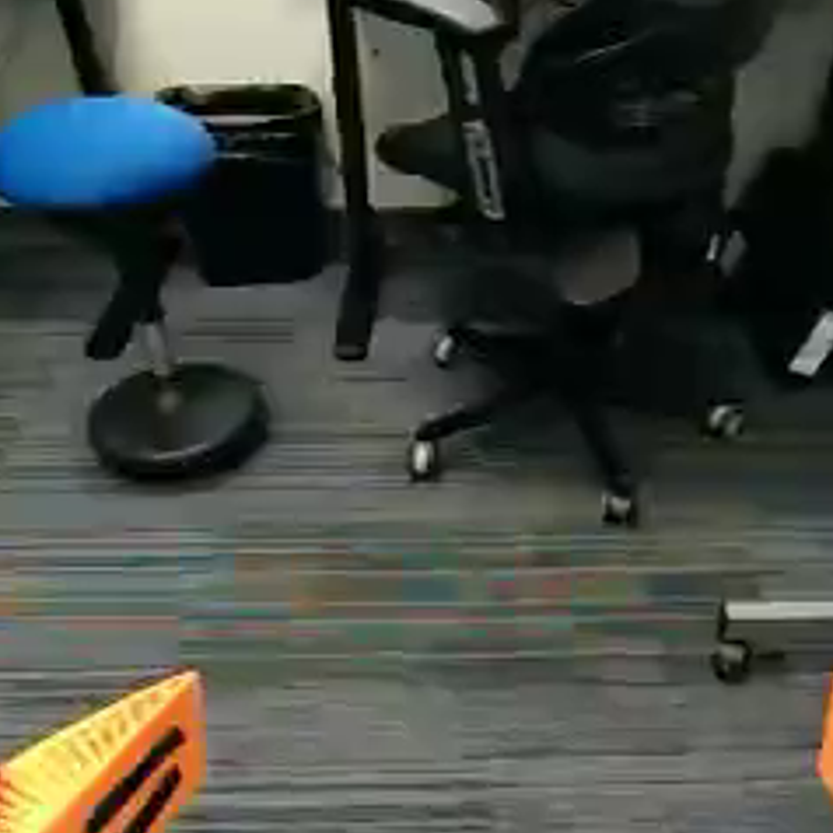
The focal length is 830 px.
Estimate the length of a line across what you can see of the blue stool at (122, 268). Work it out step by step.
Real span ~ 60.7 cm
Opposite edges: (87, 99), (165, 476)
Span in the image = sqrt((165 - 87)**2 + (476 - 99)**2) = 385 px
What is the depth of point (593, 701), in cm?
118.8
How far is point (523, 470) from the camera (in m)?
1.58
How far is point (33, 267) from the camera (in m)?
2.17
